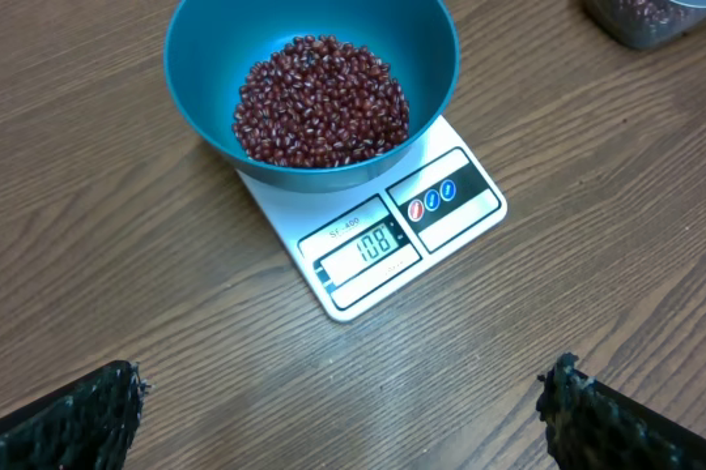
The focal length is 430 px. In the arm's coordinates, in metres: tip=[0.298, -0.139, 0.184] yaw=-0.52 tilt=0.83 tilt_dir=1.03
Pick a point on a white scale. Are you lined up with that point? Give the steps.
White scale: at (453, 196)
Where the gripper would land if lowered straight down: (338, 396)
Gap right in the picture ≈ 0.080 m
Gap up in the picture ≈ 0.134 m
Picture right, in the arm's axes = (cos(yaw), sin(yaw)) = (cos(-0.52), sin(-0.52)) = (0.868, -0.497)
Picture up, in the arm's axes = (-sin(yaw), cos(yaw)) = (0.497, 0.868)
Move = gap right * picture right + gap up * picture up = 0.080 * (0.868, -0.497) + 0.134 * (0.497, 0.868) = (0.136, 0.077) m
Goal = tip + move = (0.298, -0.139) + (0.136, 0.077) = (0.434, -0.062) m
Distance to move = sqrt(0.136^2 + 0.077^2) = 0.156 m
Lined up (within 0.02 m)? 0.156 >= 0.02, so no
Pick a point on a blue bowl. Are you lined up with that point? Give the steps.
Blue bowl: at (201, 65)
Where the gripper would land if lowered straight down: (338, 396)
Gap right in the picture ≈ -0.088 m
Gap up in the picture ≈ 0.190 m
Picture right, in the arm's axes = (cos(yaw), sin(yaw)) = (cos(-0.52), sin(-0.52)) = (0.868, -0.497)
Picture up, in the arm's axes = (-sin(yaw), cos(yaw)) = (0.497, 0.868)
Move = gap right * picture right + gap up * picture up = -0.088 * (0.868, -0.497) + 0.190 * (0.497, 0.868) = (0.018, 0.209) m
Goal = tip + move = (0.298, -0.139) + (0.018, 0.209) = (0.316, 0.070) m
Distance to move = sqrt(0.018^2 + 0.209^2) = 0.210 m
Lined up (within 0.02 m)? 0.210 >= 0.02, so no
